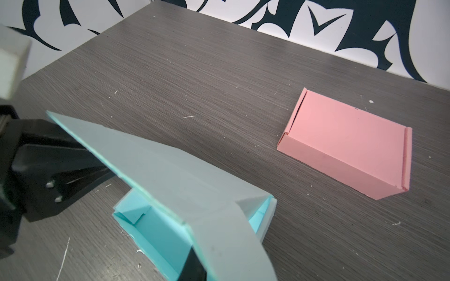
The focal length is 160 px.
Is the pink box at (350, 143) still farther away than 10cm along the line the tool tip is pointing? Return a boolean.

true

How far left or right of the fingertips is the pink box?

right 18cm

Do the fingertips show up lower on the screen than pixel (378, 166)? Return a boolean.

true

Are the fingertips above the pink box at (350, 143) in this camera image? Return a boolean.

false

